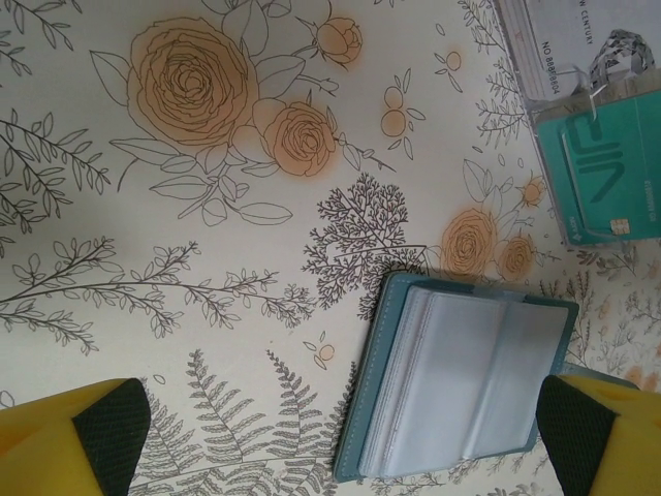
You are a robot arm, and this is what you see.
### What's the z-distance of the teal card at (610,172) from the camera?
0.207 meters

### What's the z-distance of pixel (352,375) from the camera?
0.186 meters

### Say the depth of pixel (564,351).
0.257 meters

### Depth of pixel (206,71) from the viewer?
0.129 meters

### What's the z-distance of pixel (115,224) from the camera?
0.126 meters

### Which is closer to the camera if you compare pixel (134,430) and pixel (449,159)?
pixel (134,430)

### What depth does the camera see pixel (532,402) at?
0.250 meters

